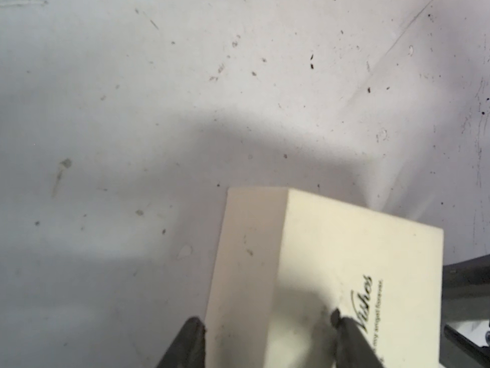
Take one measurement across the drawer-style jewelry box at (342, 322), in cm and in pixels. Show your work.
Actual size ≈ 8.4 cm
Endpoints: (205, 317), (437, 327)
Size in the image = sqrt((437 - 205)^2 + (327 - 317)^2) = 232 px
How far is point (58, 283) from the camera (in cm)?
9.0
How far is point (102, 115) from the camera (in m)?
0.098
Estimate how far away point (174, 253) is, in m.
0.108
